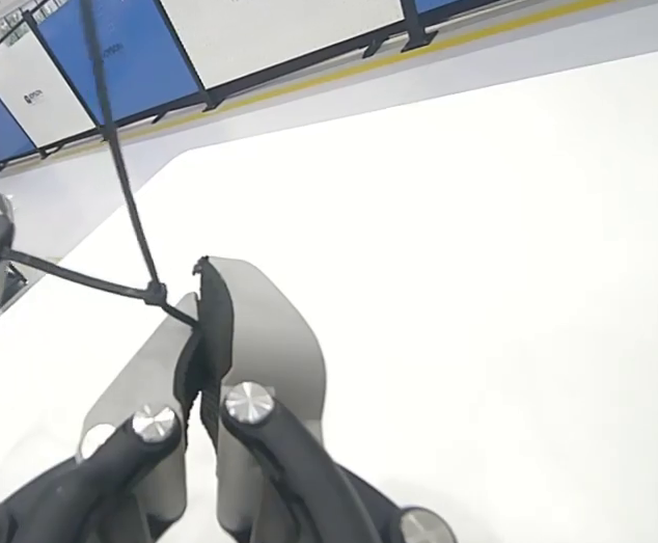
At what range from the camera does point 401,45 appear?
2.357 metres

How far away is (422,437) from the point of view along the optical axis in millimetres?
214

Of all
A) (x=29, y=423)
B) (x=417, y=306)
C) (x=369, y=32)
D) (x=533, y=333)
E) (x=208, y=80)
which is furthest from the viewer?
(x=208, y=80)

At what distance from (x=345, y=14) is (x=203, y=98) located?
108.5 centimetres

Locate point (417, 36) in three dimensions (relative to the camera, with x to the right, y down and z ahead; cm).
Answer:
(36.1, -104.0, 230.8)

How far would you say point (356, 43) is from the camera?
8.100 ft

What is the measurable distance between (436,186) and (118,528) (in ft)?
1.050

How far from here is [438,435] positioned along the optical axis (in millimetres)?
213

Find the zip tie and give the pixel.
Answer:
[104,86]

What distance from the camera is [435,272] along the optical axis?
29.1cm

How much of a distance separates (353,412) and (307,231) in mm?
173

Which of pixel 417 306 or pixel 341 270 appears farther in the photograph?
pixel 341 270

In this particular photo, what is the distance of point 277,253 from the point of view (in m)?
0.360

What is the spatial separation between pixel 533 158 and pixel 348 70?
2261 mm

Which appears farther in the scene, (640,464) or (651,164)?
(651,164)

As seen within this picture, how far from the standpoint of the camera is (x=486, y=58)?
194.5 cm

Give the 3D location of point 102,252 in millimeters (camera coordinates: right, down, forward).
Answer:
(-253, -23, 488)

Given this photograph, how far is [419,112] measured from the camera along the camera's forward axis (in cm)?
45.2
